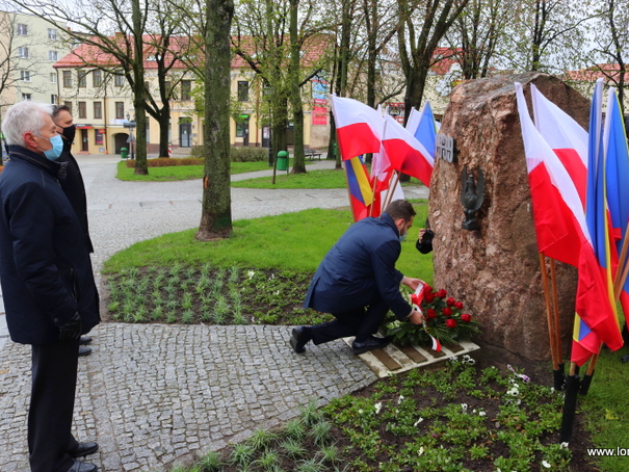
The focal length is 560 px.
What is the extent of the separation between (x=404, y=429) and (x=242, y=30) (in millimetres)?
23285

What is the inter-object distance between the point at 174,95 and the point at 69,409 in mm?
33061

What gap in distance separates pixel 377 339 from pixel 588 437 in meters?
1.84

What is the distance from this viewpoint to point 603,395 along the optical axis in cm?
405

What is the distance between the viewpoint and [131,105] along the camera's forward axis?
56.5 m

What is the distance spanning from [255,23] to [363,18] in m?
4.83

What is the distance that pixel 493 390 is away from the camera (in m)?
4.18

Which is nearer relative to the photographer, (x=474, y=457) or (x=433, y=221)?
(x=474, y=457)

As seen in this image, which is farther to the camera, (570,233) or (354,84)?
(354,84)

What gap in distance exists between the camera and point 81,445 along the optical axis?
3.47 m

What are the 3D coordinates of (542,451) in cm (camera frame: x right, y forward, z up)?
(140, 342, -133)

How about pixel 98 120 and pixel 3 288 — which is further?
pixel 98 120

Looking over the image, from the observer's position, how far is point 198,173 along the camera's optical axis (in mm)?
23724

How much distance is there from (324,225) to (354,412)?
6930mm

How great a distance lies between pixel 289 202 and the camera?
1476 centimetres

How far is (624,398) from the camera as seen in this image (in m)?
4.03

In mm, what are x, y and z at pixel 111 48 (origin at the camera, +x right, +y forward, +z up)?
(-8449, 23642, 7826)

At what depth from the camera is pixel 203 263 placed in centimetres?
784

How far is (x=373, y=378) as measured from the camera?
4.44 m

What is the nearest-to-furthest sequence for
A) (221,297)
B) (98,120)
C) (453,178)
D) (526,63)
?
(453,178) < (221,297) < (526,63) < (98,120)

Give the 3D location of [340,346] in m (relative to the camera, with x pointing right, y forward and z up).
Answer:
(0.24, 5.10, -1.01)

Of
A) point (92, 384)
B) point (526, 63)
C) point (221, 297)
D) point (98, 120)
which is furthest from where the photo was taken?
point (98, 120)

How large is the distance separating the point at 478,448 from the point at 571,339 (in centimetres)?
175
